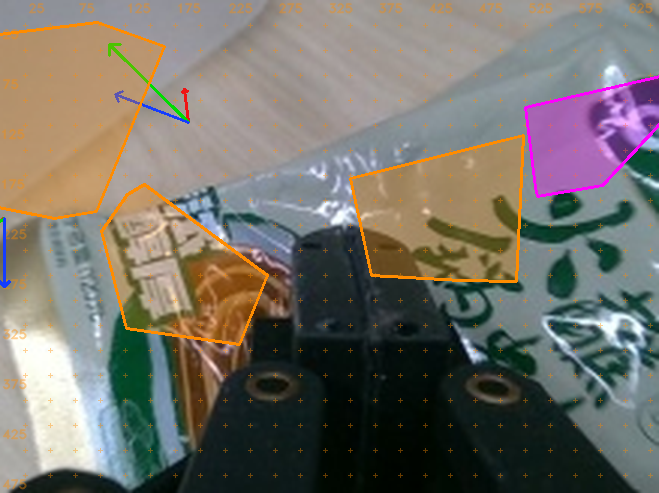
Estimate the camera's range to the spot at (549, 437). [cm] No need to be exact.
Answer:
The distance from the camera to the spot at (549, 437) is 7 cm.
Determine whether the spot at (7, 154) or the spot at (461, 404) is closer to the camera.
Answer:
For the spot at (7, 154) versus the spot at (461, 404), closer to the camera is the spot at (461, 404).
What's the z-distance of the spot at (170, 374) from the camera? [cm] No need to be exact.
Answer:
The distance between the camera and the spot at (170, 374) comes out to 12 cm.
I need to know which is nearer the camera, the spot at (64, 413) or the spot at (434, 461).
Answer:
Between the spot at (64, 413) and the spot at (434, 461), the one that comes first in depth is the spot at (434, 461).
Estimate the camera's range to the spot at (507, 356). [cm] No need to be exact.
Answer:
In this image, the depth of the spot at (507, 356) is roughly 13 cm.
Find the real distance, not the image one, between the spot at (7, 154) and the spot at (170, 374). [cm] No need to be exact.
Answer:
The segment joining the spot at (7, 154) and the spot at (170, 374) has a length of 6 cm.
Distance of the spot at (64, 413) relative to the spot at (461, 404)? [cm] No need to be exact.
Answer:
The estimated distance from the spot at (64, 413) to the spot at (461, 404) is 8 cm.
